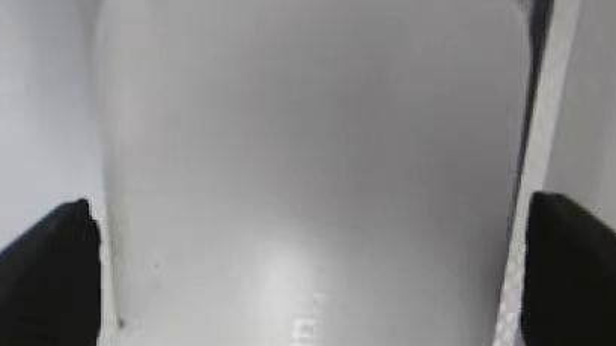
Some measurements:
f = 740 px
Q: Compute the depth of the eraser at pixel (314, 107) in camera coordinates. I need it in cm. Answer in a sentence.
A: The eraser has a depth from the camera of 11.2 cm.
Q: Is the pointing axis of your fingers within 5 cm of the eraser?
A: Yes.
